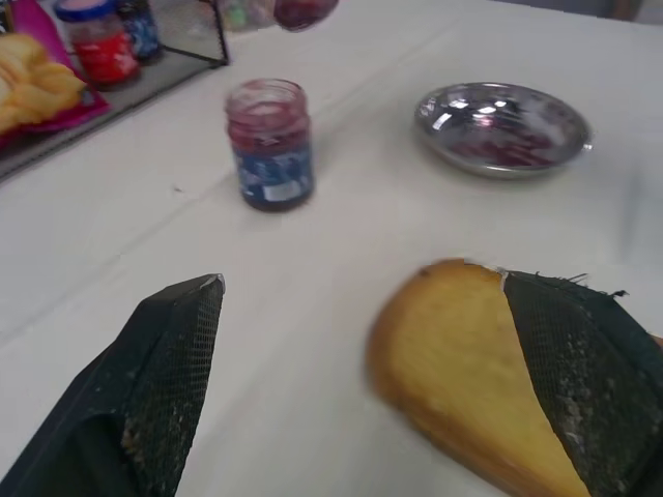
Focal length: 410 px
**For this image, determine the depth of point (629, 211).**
Approximately 11.8 in.

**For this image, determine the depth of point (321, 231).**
Approximately 11.8 in.

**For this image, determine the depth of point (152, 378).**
Approximately 2.5 in.

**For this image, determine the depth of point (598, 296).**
Approximately 2.9 in.

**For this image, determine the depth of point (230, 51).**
Approximately 20.9 in.

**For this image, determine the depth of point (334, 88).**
Approximately 17.8 in.

